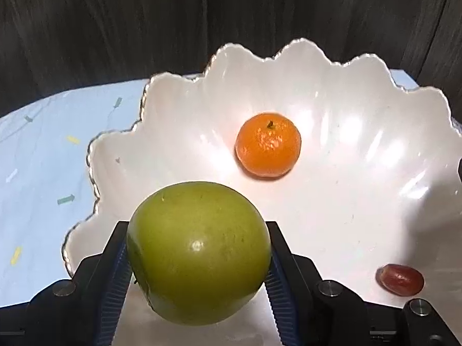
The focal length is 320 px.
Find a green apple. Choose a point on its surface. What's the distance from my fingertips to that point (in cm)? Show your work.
Where the fingertips would meet: pixel (195, 230), depth: about 13.1 cm
Green apple: pixel (198, 243), depth: about 7.7 cm
Forward = object depth - fingertip depth = 7.7 - 13.1 = -5.4 cm
Right of the fingertips: about 0.1 cm
Down from the fingertips: about -1.1 cm
Distance = sqrt(forward^2 + right^2 + down^2) = sqrt((-5.4)^2 + 0.1^2 + (-1.1)^2) = 5.5 cm
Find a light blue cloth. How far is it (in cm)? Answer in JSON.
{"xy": [1, 203], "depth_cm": 22.0}
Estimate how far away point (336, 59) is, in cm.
41.6
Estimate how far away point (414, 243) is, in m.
0.18
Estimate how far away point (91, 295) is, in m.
0.07
